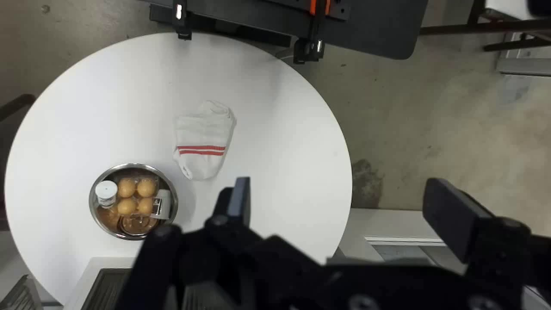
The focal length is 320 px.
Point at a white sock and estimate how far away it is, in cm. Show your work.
Pixel: (200, 129)
Edge pixels: (189, 179), (211, 101)
Apparent size = √((211 − 189)² + (179 − 101)²) = 81 px
Physical size ≈ 20.3 cm
Distance from the camera = focal length × physical size ÷ apparent size = 320 × 20.3 ÷ 81 = 80.2 cm
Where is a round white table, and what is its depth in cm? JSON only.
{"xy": [284, 151], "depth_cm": 84.8}
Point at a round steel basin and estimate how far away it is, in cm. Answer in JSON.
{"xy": [133, 170], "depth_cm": 77.7}
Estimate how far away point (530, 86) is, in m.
1.807
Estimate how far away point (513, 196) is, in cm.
199.8
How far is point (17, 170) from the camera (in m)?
0.753
